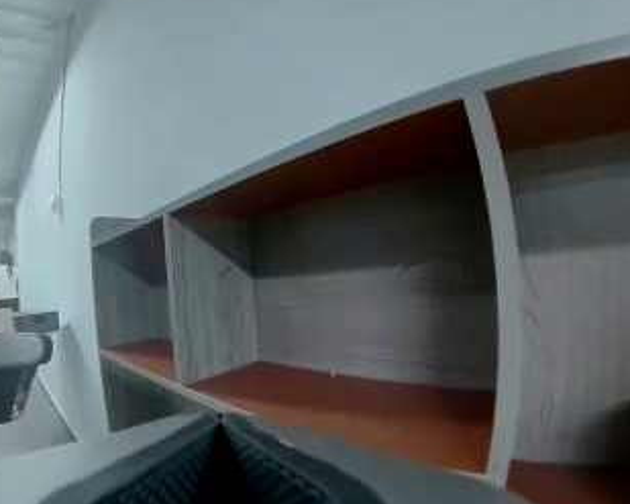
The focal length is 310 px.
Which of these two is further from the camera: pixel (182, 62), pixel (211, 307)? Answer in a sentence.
Between pixel (182, 62) and pixel (211, 307), the object deeper in the scene is pixel (182, 62).

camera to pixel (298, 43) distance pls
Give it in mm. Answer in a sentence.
Relative to the camera, pixel (298, 43) sits at a depth of 389 mm.

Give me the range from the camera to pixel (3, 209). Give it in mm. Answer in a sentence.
The scene depth at pixel (3, 209) is 2952 mm.

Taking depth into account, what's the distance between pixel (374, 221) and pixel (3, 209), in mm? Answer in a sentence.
The distance of pixel (374, 221) from pixel (3, 209) is about 5228 mm.

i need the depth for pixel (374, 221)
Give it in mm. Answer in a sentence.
Pixel (374, 221) appears at a camera distance of 335 mm.

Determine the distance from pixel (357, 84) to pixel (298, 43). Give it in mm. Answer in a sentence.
The straight-line distance between pixel (357, 84) and pixel (298, 43) is 122 mm.

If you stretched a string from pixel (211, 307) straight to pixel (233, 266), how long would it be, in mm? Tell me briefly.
Straight-line distance, pixel (211, 307) to pixel (233, 266): 66 mm.

